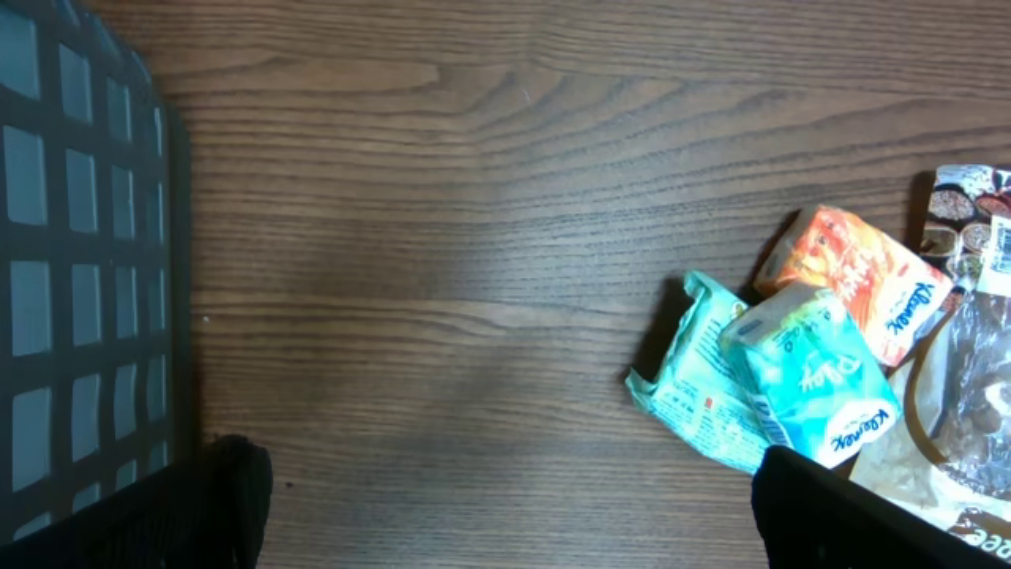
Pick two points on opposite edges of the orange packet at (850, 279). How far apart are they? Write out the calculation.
True span ≈ 7.8 cm
Edges: (782, 238), (921, 323)
Span in pixels = sqrt((921 - 782)^2 + (323 - 238)^2) = 163 px
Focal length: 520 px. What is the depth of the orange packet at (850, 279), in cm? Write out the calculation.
Depth = focal length * true span / span in pixels = 520 * 7.8 / 163 = 24.9 cm
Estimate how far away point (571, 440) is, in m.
0.271
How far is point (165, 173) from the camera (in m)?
0.214
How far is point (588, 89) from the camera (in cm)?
27.0
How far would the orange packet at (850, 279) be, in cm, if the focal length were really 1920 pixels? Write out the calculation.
Depth = focal length * true span / span in pixels = 1920 * 7.8 / 163 = 91.9 cm
